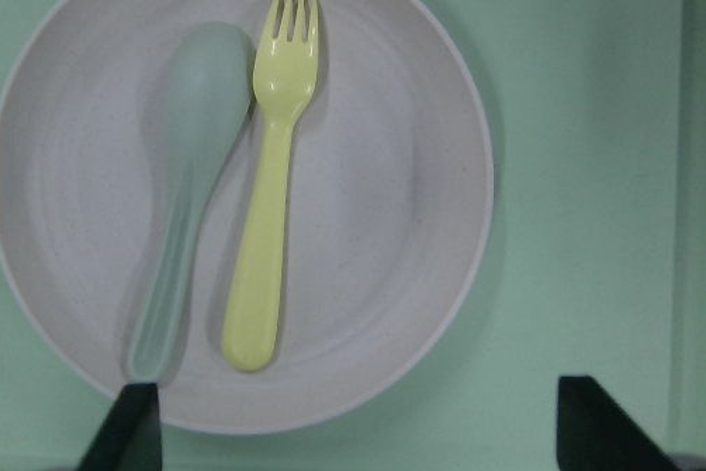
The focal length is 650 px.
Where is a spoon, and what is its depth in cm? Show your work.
Location: (207, 94)
Opposite edges: (168, 367), (218, 23)
Span in pixels = sqrt((218 - 168)^2 + (367 - 23)^2) = 348 px
Real span ≈ 14.7 cm
Depth = focal length * real span / span in pixels = 650 * 14.7 / 348 = 27.5 cm
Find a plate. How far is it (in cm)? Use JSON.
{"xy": [391, 182], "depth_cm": 27.9}
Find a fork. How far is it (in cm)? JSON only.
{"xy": [284, 72], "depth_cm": 27.1}
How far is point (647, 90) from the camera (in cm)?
28.2
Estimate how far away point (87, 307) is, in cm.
28.0
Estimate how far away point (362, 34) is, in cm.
27.7
